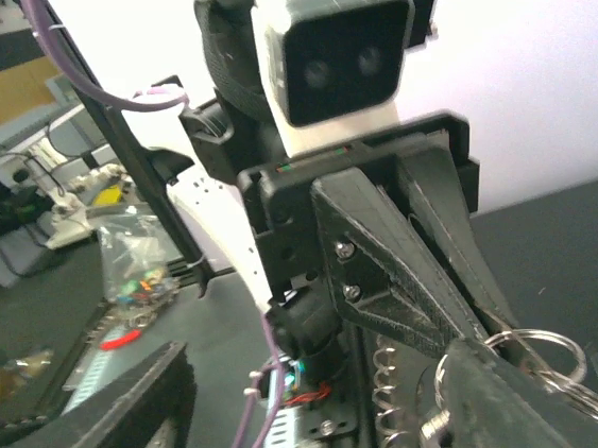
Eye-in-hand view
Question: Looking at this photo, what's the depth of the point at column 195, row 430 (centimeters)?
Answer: Maybe 56.5 cm.

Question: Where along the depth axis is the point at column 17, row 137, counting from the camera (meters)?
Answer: 0.717 m, roughly.

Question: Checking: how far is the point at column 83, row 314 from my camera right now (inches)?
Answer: 100.6 in from the camera.

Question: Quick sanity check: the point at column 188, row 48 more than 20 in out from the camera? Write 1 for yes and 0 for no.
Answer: 1

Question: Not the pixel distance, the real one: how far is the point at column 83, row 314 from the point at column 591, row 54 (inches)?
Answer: 107.9 in or so.

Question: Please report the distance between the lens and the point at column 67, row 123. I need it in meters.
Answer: Around 0.817 m.

